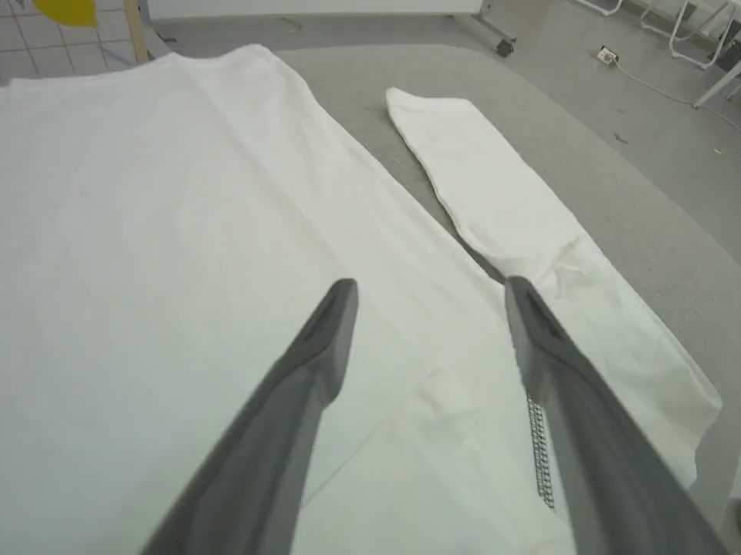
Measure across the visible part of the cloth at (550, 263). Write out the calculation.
True size ≈ 33.5 cm
Endpoints: (394, 89), (703, 433)
Apparent size = √((703 - 394)² + (433 - 89)²) = 462 px
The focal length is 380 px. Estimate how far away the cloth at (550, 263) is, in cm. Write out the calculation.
Depth = focal length × true size / apparent size = 380 × 33.5 / 462 = 27.6 cm
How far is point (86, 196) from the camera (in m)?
0.178
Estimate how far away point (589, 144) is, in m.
0.400
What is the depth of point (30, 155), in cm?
18.4
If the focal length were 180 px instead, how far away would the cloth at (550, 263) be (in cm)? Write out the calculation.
Depth = focal length × true size / apparent size = 180 × 33.5 / 462 = 13.1 cm
